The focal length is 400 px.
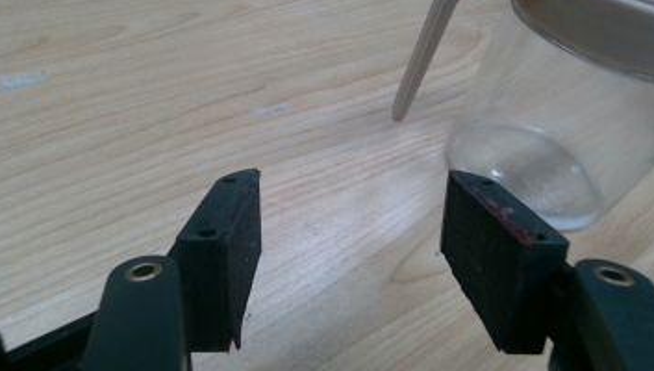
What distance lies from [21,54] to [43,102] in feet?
0.158

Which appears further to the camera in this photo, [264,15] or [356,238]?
[264,15]

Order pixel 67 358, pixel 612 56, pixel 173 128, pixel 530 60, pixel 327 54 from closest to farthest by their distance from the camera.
pixel 67 358 < pixel 612 56 < pixel 530 60 < pixel 173 128 < pixel 327 54

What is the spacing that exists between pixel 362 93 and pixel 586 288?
0.180m

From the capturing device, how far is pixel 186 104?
20.2 cm

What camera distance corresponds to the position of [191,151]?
18.1cm

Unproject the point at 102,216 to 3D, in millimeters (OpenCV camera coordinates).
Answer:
(-86, 12, 152)

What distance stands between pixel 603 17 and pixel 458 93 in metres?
0.126

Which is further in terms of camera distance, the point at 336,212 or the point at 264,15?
the point at 264,15

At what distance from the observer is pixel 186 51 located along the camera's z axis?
9.25 inches

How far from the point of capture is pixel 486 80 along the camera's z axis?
16.7cm

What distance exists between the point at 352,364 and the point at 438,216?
75 mm

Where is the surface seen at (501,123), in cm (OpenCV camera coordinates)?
(6.9, -2.5, 16.1)

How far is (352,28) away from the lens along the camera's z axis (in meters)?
0.282

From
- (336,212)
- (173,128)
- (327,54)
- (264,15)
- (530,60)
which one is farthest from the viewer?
(264,15)

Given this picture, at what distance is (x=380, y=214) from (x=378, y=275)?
2.9 cm

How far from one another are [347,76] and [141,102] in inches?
4.54

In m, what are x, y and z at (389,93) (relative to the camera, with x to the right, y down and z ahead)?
(0.036, -0.053, 0.233)

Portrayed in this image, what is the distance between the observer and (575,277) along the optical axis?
0.069 metres

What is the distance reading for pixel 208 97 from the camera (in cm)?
20.9

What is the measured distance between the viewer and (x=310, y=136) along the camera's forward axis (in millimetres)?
199

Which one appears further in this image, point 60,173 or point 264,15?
point 264,15

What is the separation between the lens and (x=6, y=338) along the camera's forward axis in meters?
0.117
